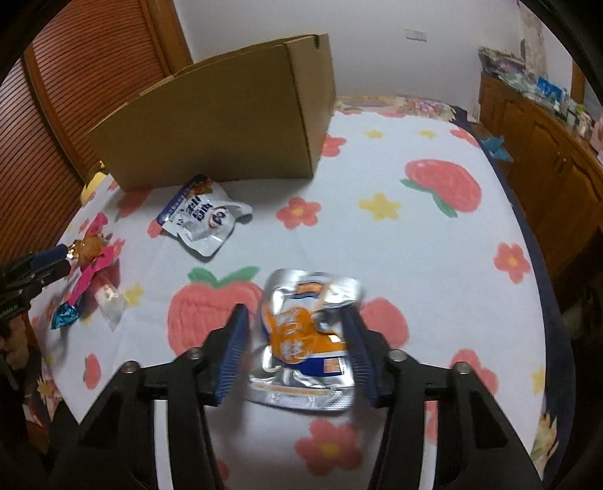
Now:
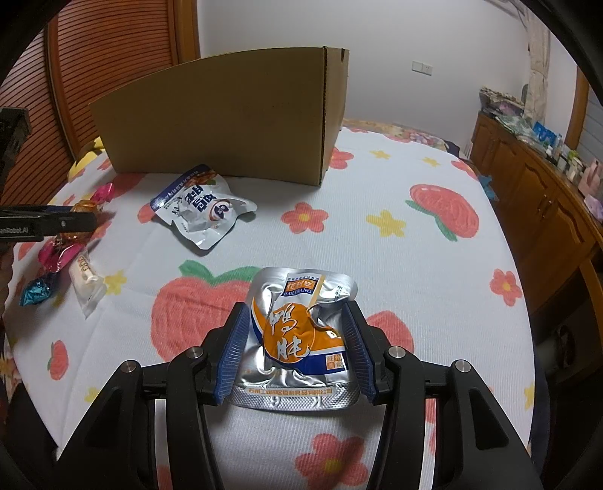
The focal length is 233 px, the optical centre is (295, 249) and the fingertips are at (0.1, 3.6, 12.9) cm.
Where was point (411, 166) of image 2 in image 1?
[406, 142]
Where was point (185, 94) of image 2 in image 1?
[169, 113]
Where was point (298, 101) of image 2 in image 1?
[272, 102]
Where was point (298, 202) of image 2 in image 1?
[291, 197]
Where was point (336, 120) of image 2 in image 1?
[323, 107]
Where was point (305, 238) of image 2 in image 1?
[299, 232]
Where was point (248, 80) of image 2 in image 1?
[221, 90]
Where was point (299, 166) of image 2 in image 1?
[287, 162]
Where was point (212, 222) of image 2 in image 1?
[212, 229]
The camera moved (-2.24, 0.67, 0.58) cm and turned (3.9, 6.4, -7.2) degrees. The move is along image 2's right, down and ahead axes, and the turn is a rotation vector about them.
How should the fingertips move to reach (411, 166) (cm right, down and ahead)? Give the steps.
In image 1: (406, 142)
Lens distortion: too large to triangulate
Estimated depth ~ 23.5 cm
Right of the camera ~ 13.5 cm
Down from the camera ~ -9.7 cm
Offset = (right, down, depth) - fingertips = (13.5, -9.7, 23.5) - (0.1, 3.6, 12.9) = (13.4, -13.3, 10.6) cm
Between the fingers? no
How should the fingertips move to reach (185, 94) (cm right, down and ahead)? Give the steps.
In image 1: (169, 113)
Lens distortion: noticeable, but triangulation still works here
Corrected for the turn = (169, 113) rotated by (-3.9, -6.4, 7.2) degrees = (157, 109)
Shift in x = 157 - 185 = -28 px
Pixels from centre = 157 - 295 = -138 px
Depth = (focal length * move right - pixels from centre * move ahead) / shift = (233 * (-2.24) - (-138) * 0.58) / (-28) = (-521.92 - (-80.04)) / (-28) = -441.88 / (-28) = 15.8 cm
Right of the camera ~ -9.9 cm
Down from the camera ~ -14.1 cm
Offset = (right, down, depth) - fingertips = (-9.9, -14.1, 15.8) - (0.1, 3.6, 12.9) = (-10.0, -17.7, 2.9) cm
Between the fingers? no
